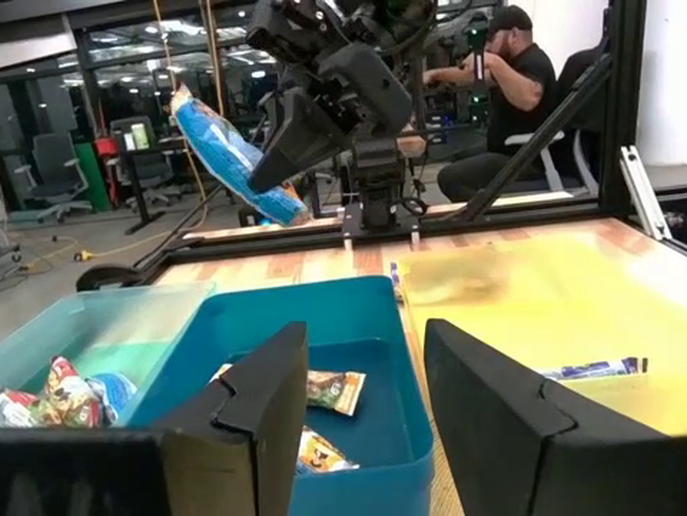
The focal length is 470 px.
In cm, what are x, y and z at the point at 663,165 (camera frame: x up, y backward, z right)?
(61.2, -312.9, 212.0)

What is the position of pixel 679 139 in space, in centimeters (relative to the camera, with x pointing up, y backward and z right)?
(75.8, -303.2, 215.3)

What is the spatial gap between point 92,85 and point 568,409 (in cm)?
509.1

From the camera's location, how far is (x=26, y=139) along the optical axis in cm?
435.9

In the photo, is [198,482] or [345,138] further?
[345,138]

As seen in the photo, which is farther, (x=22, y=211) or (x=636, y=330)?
(x=22, y=211)

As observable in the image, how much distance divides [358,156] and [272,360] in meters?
0.645

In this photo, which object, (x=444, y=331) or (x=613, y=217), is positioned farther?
(x=613, y=217)

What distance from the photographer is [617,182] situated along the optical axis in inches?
28.40

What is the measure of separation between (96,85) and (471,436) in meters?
5.068

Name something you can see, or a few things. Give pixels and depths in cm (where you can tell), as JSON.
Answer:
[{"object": "bar", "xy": [225, 149], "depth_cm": 33.5}, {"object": "person", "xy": [513, 72]}]

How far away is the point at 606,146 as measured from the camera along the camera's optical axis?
70.9 cm

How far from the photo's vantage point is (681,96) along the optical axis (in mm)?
2953

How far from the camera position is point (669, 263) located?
0.570 meters

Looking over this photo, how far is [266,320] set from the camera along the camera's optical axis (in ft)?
1.553

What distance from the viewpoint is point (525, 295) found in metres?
0.519

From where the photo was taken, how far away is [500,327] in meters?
0.468

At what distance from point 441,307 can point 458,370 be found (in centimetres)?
45.1
